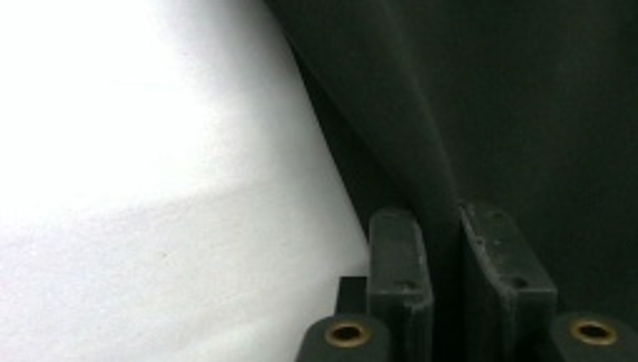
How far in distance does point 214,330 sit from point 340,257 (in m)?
0.03

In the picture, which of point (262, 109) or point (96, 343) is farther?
point (262, 109)

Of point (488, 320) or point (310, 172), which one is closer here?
point (488, 320)

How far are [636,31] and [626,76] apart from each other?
15 millimetres

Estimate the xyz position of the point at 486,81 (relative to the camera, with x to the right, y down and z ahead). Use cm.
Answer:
(3.9, -2.3, 12.4)

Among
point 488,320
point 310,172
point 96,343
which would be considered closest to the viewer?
point 488,320

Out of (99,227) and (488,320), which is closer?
(488,320)

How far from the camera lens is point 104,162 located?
4.53 inches

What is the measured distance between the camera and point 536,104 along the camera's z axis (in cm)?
13.0

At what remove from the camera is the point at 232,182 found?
12.2cm

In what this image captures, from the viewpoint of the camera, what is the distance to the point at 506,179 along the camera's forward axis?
0.392 feet

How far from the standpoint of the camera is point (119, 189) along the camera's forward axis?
11.4 centimetres

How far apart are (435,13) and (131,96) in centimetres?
6.9

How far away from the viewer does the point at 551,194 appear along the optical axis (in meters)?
0.13

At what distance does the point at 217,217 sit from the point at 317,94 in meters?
0.04

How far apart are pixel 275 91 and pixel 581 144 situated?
0.08 m

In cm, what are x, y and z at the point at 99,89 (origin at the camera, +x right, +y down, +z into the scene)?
(-4.5, -1.9, 12.0)

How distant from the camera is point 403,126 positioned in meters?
0.10

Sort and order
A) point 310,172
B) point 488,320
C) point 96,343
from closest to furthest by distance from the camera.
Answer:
point 488,320 < point 96,343 < point 310,172

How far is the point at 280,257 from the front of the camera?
0.12 metres

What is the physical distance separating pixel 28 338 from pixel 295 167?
0.06 metres

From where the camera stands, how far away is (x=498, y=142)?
0.12 m

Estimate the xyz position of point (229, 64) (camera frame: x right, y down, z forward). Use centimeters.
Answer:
(-2.0, -2.7, 13.1)
